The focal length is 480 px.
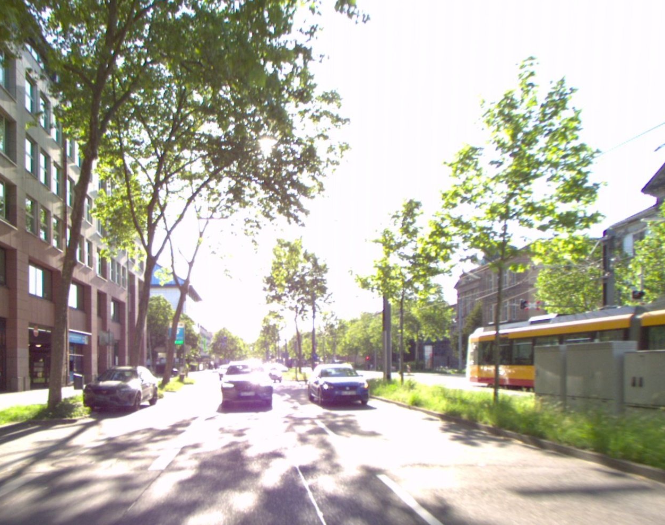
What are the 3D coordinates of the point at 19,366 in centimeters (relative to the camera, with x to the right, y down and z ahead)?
(-1583, 495, 2153)

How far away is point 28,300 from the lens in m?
23.3

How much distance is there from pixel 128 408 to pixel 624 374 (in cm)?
1313

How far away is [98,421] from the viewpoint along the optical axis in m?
12.4

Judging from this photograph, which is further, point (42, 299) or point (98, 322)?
point (98, 322)

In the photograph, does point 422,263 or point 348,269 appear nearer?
point 422,263

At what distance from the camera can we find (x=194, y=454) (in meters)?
8.23

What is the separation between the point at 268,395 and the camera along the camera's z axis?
58.7ft

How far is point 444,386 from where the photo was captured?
56.5 feet

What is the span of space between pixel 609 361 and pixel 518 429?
10.2 ft

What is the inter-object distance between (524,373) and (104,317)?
30078 millimetres

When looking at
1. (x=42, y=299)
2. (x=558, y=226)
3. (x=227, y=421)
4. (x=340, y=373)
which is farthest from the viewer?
(x=42, y=299)

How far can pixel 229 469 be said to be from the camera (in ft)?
22.4

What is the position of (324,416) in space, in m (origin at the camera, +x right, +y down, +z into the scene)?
(-0.26, 3.91, 12.03)

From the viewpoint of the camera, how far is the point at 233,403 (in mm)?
18958

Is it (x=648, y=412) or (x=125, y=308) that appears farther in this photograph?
(x=125, y=308)

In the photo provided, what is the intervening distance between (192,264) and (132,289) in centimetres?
2033

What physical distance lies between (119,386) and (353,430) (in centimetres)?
895

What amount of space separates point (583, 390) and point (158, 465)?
31.1 feet

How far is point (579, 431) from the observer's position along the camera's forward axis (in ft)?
26.2

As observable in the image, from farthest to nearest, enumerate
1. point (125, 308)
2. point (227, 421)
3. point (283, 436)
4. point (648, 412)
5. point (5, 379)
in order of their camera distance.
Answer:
point (125, 308)
point (5, 379)
point (227, 421)
point (648, 412)
point (283, 436)

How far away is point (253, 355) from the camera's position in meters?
20.0

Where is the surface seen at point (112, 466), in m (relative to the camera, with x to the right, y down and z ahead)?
(-3.68, 3.34, 7.09)
